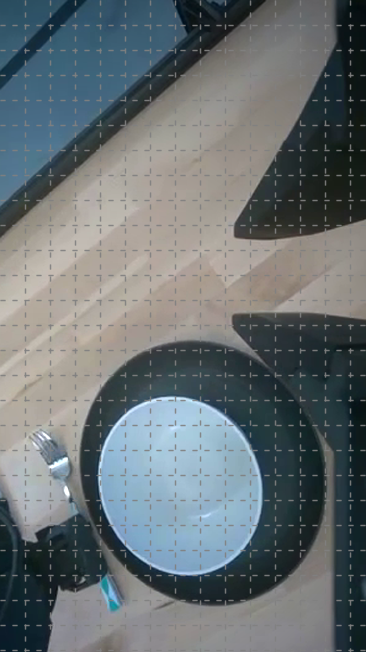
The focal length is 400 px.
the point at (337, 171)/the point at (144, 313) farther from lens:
the point at (144, 313)
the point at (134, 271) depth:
466 mm
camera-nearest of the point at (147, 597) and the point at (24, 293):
the point at (147, 597)
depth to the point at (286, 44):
418 mm
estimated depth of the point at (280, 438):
366 mm
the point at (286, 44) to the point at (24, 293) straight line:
427 mm
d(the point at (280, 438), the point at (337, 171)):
332 mm
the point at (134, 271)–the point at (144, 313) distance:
51 mm
